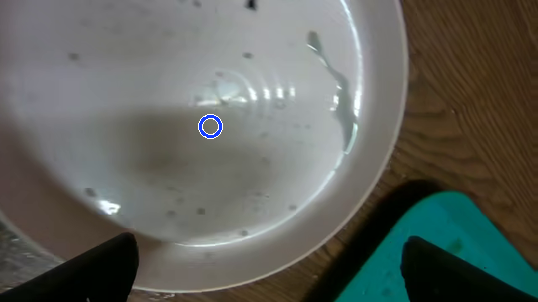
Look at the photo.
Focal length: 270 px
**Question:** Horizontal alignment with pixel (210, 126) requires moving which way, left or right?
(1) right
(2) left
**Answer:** (2)

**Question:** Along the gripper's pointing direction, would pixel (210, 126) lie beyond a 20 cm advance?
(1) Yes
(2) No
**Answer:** (2)

